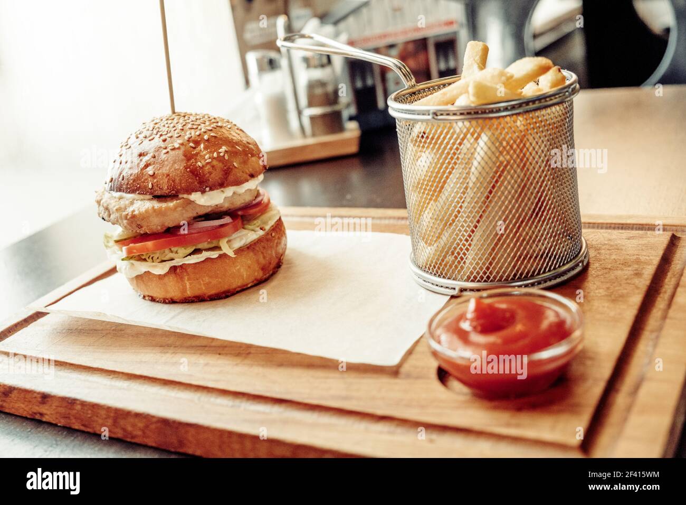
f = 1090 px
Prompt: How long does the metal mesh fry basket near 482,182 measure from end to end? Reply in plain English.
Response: From one end to the other, the metal mesh fry basket near 482,182 is roughly 18 cm.

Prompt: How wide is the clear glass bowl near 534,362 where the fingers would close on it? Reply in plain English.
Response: Width-wise, the clear glass bowl near 534,362 comes in at 6 cm.

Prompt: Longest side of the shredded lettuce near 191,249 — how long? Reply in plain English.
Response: The object referred to as the shredded lettuce near 191,249 is roughly 10 cm long.

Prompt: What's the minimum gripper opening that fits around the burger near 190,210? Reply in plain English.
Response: Edge to edge, the burger near 190,210 spans 11 cm.

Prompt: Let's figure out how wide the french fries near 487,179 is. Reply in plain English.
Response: The breadth of the french fries near 487,179 is about 8 cm.

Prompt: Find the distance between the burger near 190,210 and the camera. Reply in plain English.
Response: Measured from the camera, the burger near 190,210 is 60 cm away.

